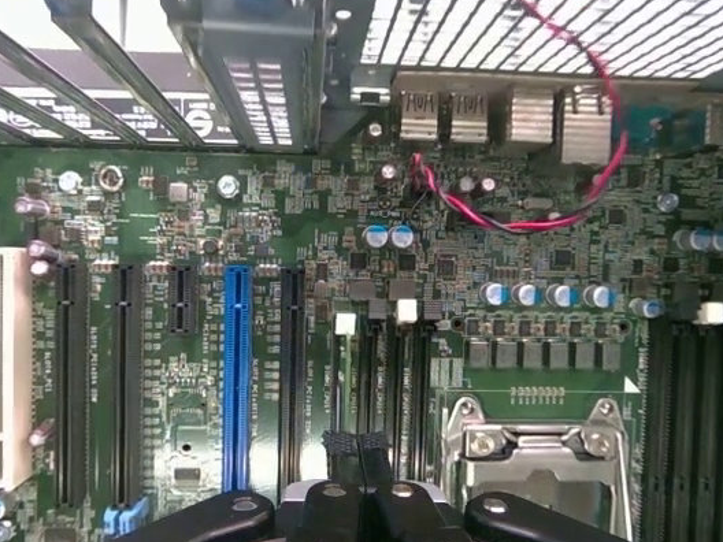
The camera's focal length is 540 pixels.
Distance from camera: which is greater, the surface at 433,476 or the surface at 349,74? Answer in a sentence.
Of the surface at 433,476 and the surface at 349,74, the one sitting further away is the surface at 433,476.
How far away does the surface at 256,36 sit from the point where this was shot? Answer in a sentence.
From where the picture was taken, the surface at 256,36 is about 9.7 cm away.
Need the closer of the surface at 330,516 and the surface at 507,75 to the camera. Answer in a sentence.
Of the two, the surface at 330,516 and the surface at 507,75, the one nearest the camera is the surface at 330,516.
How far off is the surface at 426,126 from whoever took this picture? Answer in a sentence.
The camera is separated from the surface at 426,126 by 19.3 cm.
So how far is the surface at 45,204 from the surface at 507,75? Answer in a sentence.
In the real scene, the surface at 45,204 and the surface at 507,75 are separated by 16.9 cm, point to point.
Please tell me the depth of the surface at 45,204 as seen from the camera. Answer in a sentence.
In camera coordinates, the surface at 45,204 has a depth of 19.4 cm.
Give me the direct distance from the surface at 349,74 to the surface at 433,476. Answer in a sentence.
distance from the surface at 349,74 to the surface at 433,476 is roughly 15.1 cm
